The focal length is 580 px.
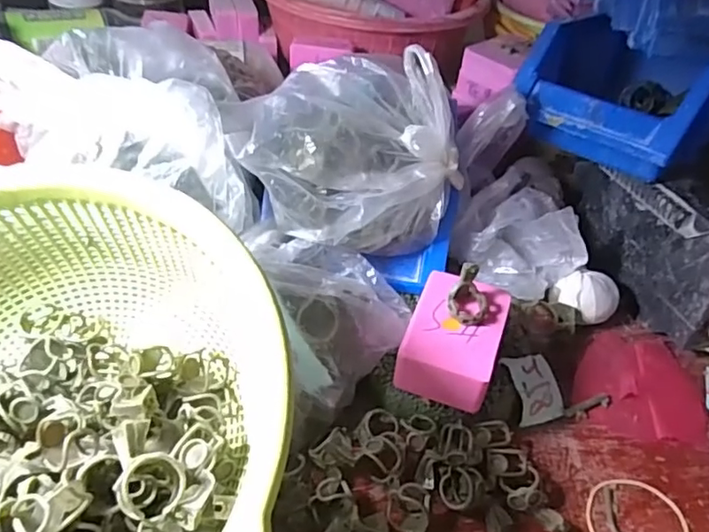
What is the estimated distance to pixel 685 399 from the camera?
1.140 feet

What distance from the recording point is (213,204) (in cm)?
30.2

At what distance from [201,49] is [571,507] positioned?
0.353 metres

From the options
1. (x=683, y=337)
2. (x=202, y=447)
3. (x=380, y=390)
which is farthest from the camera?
(x=683, y=337)

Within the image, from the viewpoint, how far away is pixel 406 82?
342 mm

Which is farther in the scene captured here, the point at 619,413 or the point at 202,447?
the point at 619,413

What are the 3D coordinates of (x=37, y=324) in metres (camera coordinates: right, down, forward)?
(-0.152, 0.028, 0.282)

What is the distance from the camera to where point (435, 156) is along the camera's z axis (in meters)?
0.341

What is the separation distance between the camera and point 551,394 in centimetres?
33.6

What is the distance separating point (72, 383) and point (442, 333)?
17.9cm

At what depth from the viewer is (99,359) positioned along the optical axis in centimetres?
28.0

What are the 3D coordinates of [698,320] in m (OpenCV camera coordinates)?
(0.213, 0.034, 0.349)

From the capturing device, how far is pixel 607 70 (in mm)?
468

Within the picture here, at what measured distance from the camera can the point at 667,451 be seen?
0.321m

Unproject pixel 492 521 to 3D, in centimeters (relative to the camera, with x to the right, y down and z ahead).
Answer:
(6.8, 12.5, 27.8)

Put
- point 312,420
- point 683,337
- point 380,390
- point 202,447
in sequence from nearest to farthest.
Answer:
point 202,447 < point 312,420 < point 380,390 < point 683,337

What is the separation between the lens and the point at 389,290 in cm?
34.6

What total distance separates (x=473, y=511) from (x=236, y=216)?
0.643 ft

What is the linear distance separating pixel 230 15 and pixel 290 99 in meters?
0.357

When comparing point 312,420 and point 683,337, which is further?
point 683,337

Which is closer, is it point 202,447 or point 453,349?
point 202,447

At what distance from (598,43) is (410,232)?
0.239 meters

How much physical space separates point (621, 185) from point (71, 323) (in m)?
0.360
